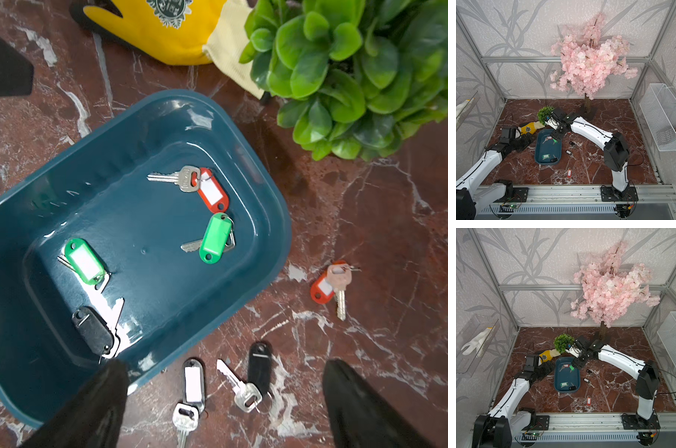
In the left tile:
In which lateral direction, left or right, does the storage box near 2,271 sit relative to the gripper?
Left.
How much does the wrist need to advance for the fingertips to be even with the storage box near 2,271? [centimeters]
11.9 cm.
